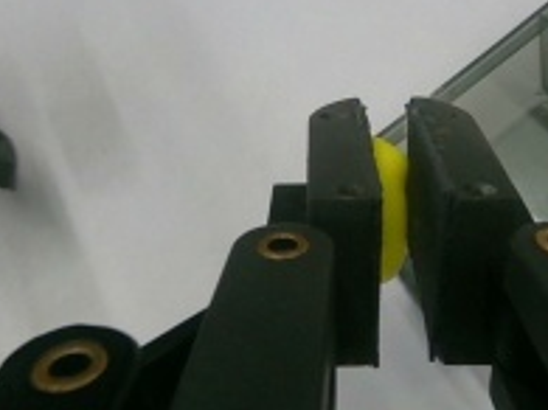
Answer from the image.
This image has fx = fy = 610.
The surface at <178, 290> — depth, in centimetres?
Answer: 21.8 cm
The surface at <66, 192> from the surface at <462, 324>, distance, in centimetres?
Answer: 20.9 cm
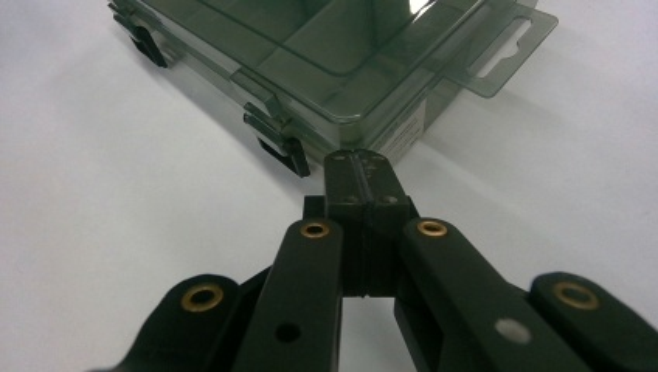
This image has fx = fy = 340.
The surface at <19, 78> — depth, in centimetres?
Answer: 22.0 cm
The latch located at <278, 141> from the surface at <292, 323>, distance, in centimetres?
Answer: 8.3 cm
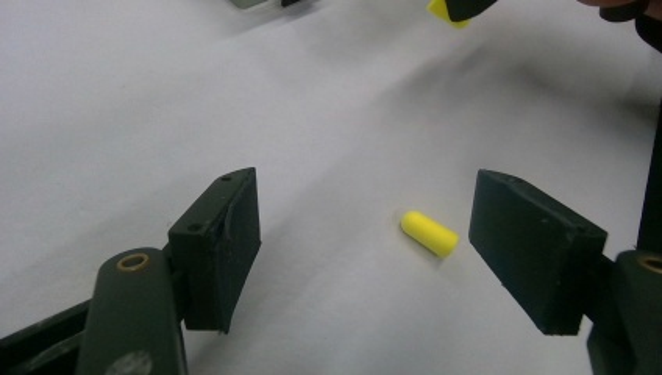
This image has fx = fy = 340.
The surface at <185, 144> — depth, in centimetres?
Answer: 14.1 cm
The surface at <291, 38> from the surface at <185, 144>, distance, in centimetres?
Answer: 9.2 cm
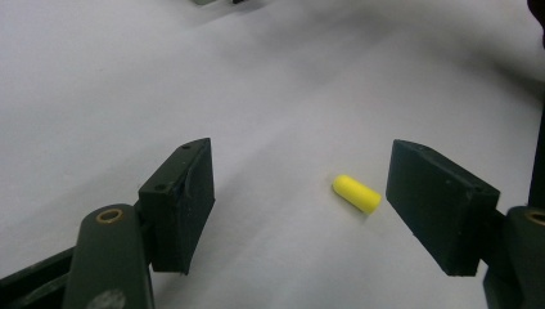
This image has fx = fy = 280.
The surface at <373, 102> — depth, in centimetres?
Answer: 19.9 cm
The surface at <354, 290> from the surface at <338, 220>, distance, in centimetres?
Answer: 3.3 cm
